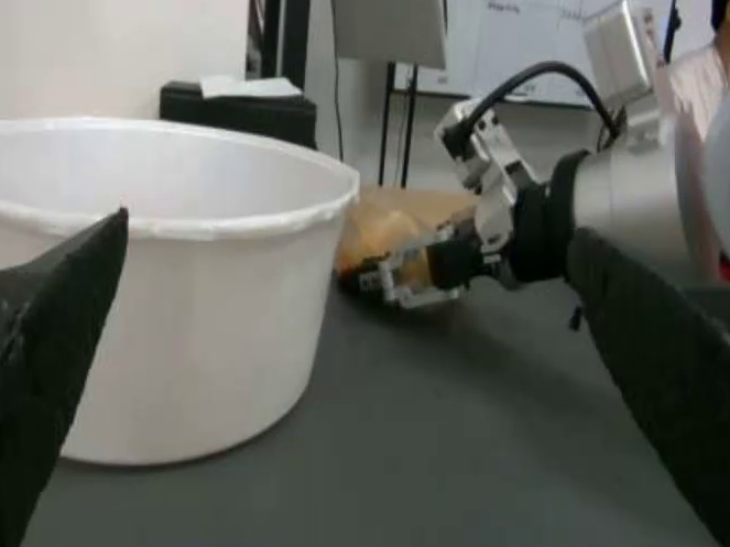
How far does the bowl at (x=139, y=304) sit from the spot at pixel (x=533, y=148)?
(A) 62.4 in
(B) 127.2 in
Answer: B
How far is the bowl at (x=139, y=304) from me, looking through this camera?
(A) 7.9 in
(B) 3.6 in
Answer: A
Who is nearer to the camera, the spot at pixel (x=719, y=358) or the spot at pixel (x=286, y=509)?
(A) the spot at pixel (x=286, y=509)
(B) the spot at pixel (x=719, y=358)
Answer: B
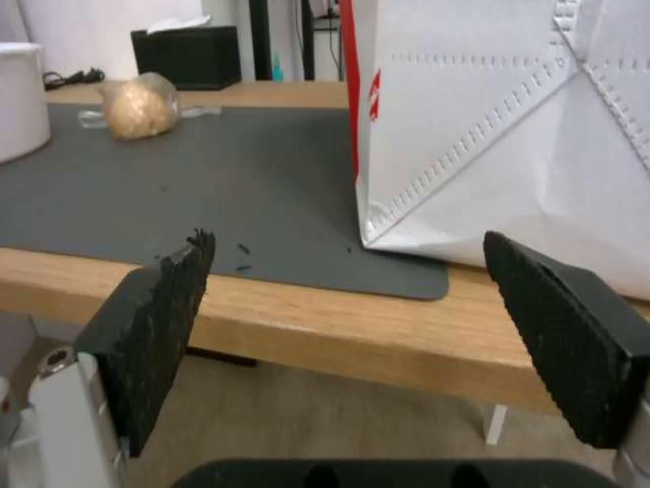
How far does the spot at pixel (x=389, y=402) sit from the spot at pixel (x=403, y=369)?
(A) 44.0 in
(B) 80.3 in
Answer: A
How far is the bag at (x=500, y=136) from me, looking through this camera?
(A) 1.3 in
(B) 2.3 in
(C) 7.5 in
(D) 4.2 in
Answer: C
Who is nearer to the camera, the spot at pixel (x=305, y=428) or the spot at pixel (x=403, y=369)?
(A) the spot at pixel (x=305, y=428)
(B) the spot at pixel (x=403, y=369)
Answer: B
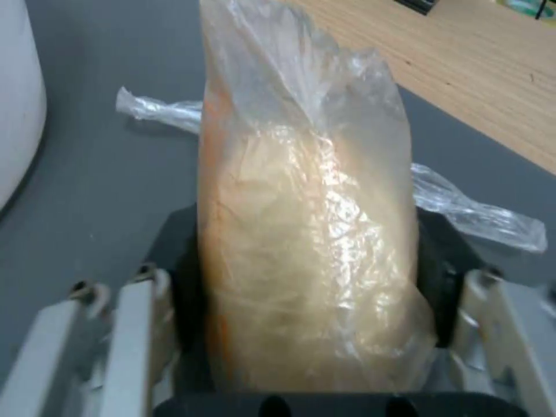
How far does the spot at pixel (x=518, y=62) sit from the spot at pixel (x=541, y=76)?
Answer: 0.7 in
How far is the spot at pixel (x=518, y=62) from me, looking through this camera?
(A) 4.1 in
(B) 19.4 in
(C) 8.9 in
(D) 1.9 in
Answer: C
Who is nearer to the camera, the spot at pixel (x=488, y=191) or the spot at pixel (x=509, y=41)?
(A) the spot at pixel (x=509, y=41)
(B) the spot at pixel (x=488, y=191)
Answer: B
